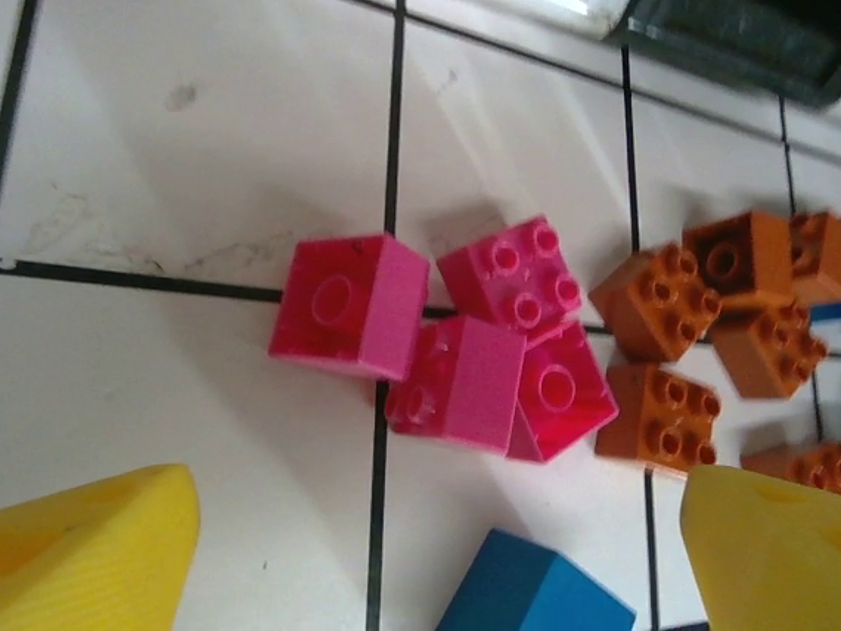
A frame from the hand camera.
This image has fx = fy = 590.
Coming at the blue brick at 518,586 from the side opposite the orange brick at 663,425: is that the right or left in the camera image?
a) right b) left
b)
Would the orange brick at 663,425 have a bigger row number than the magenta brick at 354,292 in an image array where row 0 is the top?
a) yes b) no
a)
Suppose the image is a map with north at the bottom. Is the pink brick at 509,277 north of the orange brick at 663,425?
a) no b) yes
a)
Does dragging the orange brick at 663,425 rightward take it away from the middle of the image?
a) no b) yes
b)
